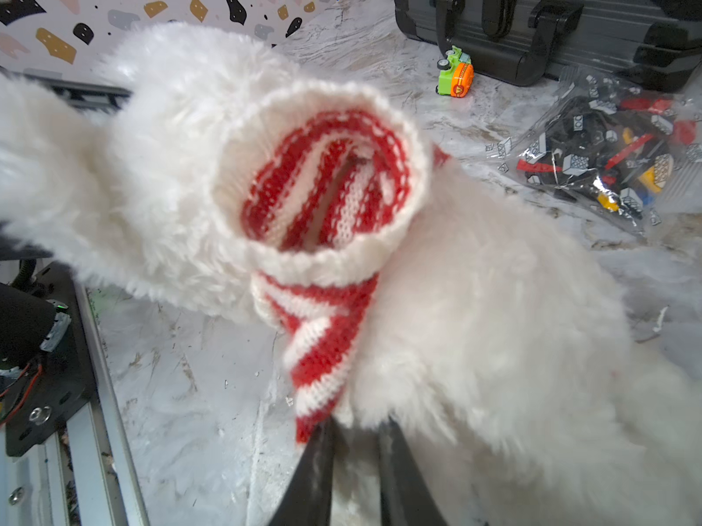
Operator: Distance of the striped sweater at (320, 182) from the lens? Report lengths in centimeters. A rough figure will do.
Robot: 8
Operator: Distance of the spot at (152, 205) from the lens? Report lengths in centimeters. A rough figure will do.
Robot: 9
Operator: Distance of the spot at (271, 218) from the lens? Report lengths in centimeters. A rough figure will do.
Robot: 8
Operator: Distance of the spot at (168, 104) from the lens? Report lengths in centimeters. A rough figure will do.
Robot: 10
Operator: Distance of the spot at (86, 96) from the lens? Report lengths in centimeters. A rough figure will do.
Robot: 12
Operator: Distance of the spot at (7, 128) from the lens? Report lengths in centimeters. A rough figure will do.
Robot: 8
